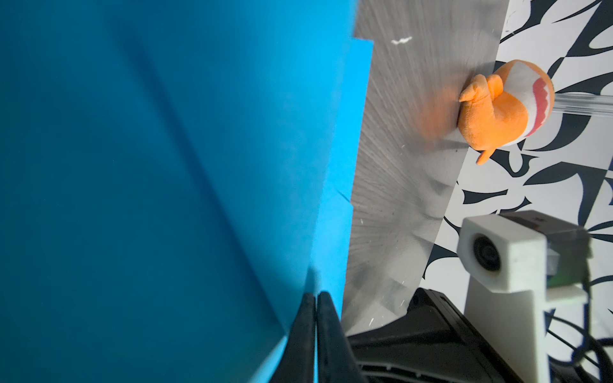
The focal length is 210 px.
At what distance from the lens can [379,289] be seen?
21.7 centimetres

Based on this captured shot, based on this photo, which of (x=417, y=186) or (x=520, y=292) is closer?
(x=520, y=292)

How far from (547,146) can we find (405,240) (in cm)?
67.4

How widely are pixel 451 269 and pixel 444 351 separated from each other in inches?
26.64

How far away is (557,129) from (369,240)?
81.1 cm

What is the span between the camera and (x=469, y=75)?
10.79 inches

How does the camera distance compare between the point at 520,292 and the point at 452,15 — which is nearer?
the point at 520,292

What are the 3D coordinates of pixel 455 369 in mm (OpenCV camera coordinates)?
(74, 92, 112)

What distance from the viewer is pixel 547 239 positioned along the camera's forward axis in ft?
0.33

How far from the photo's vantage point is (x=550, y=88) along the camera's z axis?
314 millimetres

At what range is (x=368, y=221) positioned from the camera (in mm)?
133

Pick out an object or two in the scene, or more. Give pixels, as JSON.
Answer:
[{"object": "paper", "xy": [166, 166]}]

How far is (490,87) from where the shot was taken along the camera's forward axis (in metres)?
0.30

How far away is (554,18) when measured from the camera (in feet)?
1.39

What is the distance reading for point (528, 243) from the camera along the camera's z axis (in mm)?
101

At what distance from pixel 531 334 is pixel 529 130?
0.33 meters

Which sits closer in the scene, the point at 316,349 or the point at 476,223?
the point at 316,349

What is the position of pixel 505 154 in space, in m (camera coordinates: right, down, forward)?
(0.587, -0.081, 0.653)
